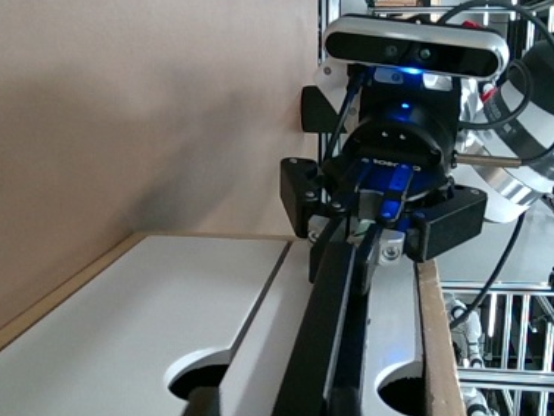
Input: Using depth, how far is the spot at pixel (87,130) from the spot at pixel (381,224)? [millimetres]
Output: 186
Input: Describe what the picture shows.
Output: A robot arm with a black gripper and a mounted camera reaches over white panels with dark round holes, beside a plain beige surface.
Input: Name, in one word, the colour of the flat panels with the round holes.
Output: White
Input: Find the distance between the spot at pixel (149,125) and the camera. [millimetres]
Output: 441
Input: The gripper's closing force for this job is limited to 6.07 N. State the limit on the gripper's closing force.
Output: The closing force is limited to 6.07 N.
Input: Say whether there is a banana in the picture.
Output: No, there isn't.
